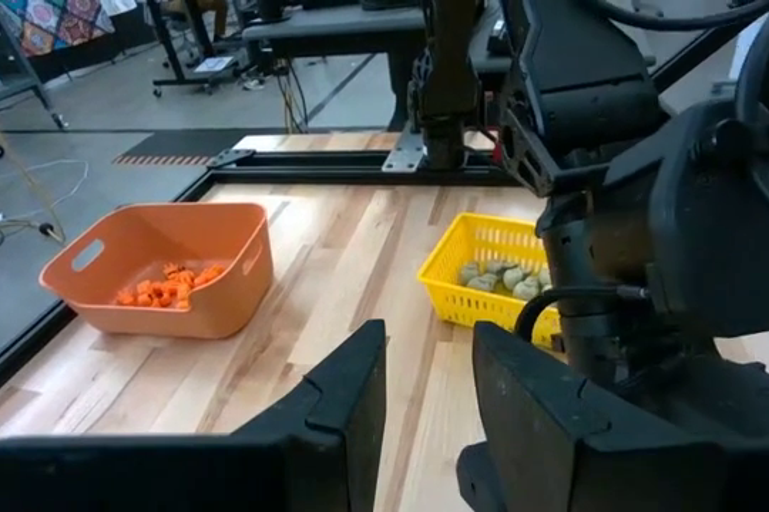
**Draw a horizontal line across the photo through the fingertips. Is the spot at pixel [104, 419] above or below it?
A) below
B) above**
A) below

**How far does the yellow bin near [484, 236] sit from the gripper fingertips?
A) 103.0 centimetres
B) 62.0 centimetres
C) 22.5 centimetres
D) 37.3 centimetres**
D) 37.3 centimetres

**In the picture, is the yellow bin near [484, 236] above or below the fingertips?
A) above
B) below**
A) above

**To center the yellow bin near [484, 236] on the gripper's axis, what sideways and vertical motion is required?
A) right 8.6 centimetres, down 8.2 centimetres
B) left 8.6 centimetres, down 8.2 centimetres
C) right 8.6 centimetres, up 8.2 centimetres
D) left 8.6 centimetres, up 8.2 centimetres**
A) right 8.6 centimetres, down 8.2 centimetres

